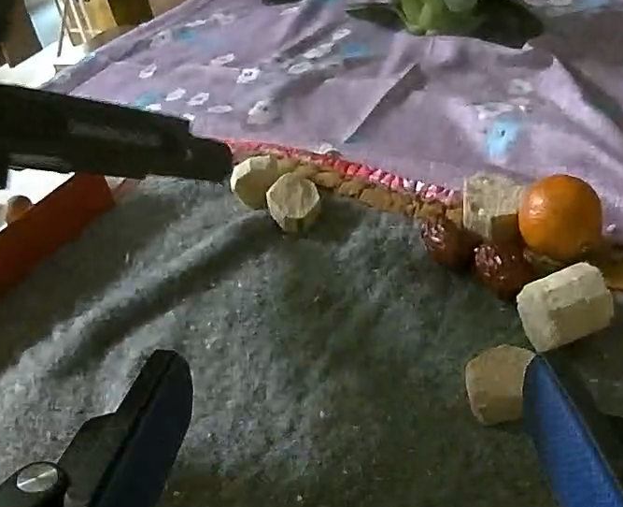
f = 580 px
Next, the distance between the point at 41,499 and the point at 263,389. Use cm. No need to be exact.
Looks like 15 cm.

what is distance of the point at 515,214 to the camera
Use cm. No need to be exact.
Around 23 cm.

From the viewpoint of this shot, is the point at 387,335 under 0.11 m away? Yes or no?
No.

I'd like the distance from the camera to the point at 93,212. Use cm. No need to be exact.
Close to 33 cm.

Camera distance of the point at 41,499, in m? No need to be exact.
Somewhere near 0.07 m.

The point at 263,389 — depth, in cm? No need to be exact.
Close to 22 cm.

